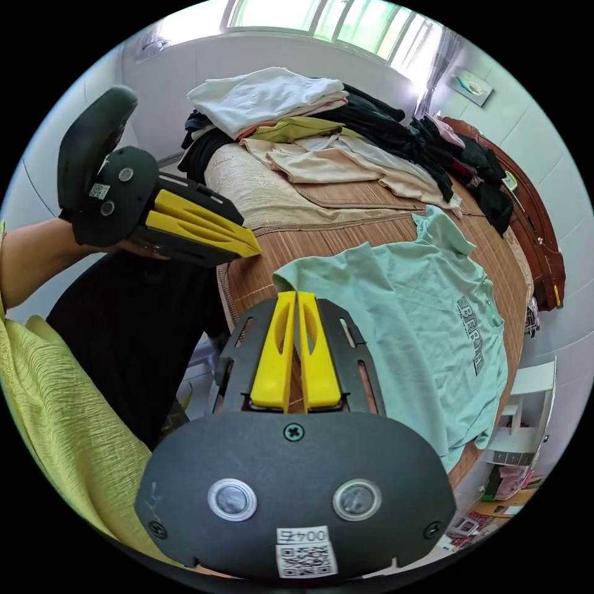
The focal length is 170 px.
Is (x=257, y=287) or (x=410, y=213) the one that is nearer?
(x=257, y=287)

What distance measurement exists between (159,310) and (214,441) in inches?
9.00

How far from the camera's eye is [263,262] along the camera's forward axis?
23.2 cm

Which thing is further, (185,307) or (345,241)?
(345,241)

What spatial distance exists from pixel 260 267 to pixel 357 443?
219 mm

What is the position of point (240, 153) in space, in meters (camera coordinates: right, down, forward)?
(-0.138, -0.359, 0.318)

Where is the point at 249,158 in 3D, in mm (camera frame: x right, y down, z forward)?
(-109, -326, 311)

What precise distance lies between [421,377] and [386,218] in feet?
1.171

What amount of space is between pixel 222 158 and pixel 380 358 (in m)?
0.533

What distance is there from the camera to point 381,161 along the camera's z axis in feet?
1.334

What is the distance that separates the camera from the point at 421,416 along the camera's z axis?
23.0 centimetres

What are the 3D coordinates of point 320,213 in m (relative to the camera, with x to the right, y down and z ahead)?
(0.044, -0.168, 0.306)

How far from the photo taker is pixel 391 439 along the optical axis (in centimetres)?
4.0

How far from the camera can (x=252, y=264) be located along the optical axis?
0.747 ft

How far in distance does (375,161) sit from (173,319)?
65.4 centimetres

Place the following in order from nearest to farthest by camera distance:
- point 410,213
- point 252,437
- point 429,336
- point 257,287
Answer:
point 252,437 < point 257,287 < point 429,336 < point 410,213

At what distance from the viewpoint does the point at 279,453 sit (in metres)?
0.039

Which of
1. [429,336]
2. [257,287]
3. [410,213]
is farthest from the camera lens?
[410,213]

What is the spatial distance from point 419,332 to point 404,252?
170 mm

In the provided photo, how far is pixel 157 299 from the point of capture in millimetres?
193

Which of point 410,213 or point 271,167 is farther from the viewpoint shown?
point 410,213

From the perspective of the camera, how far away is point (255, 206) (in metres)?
0.255

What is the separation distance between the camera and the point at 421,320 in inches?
11.49
